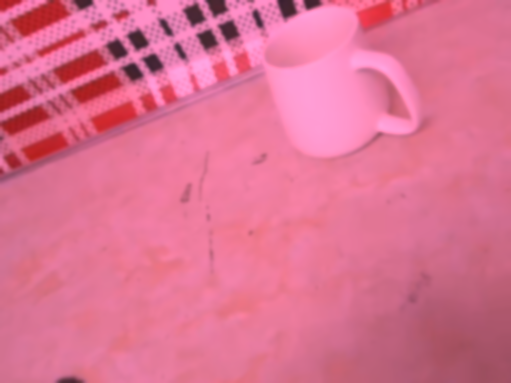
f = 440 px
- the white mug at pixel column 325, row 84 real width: 9.7 centimetres.
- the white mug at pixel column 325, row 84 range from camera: 31.8 centimetres.
